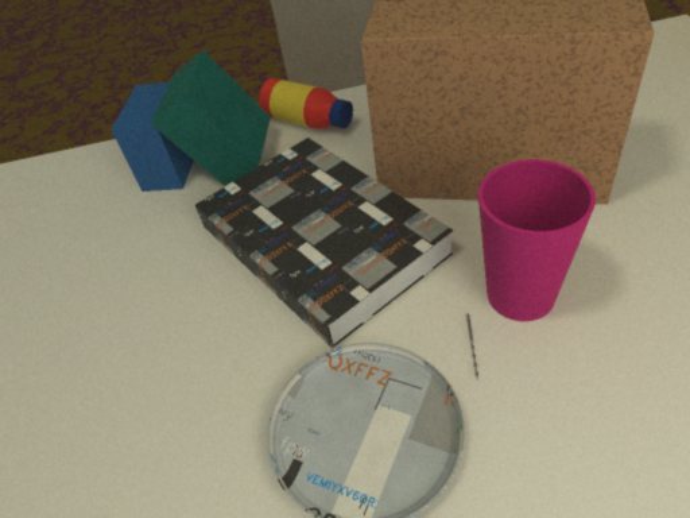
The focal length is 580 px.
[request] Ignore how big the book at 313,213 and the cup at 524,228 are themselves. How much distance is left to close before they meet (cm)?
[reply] 4
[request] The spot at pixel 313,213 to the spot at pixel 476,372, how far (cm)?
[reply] 20
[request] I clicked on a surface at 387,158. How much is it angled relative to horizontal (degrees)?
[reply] 90
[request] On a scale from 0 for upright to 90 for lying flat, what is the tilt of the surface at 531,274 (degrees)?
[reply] 6
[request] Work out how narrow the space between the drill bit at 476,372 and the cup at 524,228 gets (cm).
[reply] 2
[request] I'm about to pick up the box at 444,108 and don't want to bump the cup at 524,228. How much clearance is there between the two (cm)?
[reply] 7
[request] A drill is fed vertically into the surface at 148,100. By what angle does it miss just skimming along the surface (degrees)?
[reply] 90
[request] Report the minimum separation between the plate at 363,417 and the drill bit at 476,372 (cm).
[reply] 2
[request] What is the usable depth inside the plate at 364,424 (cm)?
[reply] 1
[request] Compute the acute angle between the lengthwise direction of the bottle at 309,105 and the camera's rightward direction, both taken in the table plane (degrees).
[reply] 30
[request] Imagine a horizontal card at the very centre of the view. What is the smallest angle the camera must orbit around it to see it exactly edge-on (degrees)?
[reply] 47
